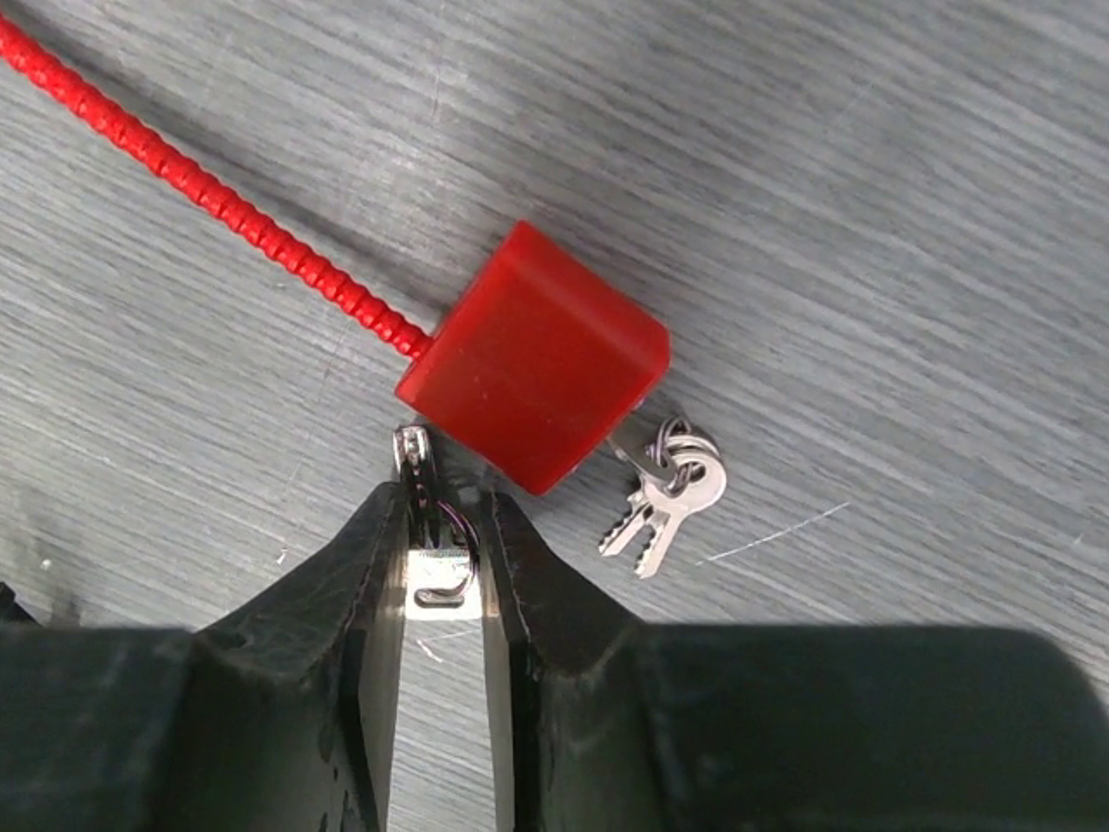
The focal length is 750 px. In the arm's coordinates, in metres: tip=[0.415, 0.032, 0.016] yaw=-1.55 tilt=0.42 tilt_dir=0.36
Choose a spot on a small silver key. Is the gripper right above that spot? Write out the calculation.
Small silver key: pixel (697, 482)
Where the gripper would land: (442, 503)
Gap right in the picture ≈ 0.047 m
Gap up in the picture ≈ 0.010 m
Picture right, in the arm's axes = (cos(yaw), sin(yaw)) = (cos(-1.55), sin(-1.55)) = (0.021, -1.000)
Picture up, in the arm's axes = (-sin(yaw), cos(yaw)) = (1.000, 0.021)
Move = gap right × picture right + gap up × picture up = 0.047 × (0.021, -1.000) + 0.010 × (1.000, 0.021) = (0.011, -0.047) m
New position = tip + move = (0.415, 0.032) + (0.011, -0.047) = (0.426, -0.015) m
Distance to move = √(0.011² + (-0.047)²) = 0.048 m
Lined up (within 0.02 m)? 0.048 ≥ 0.02, so no
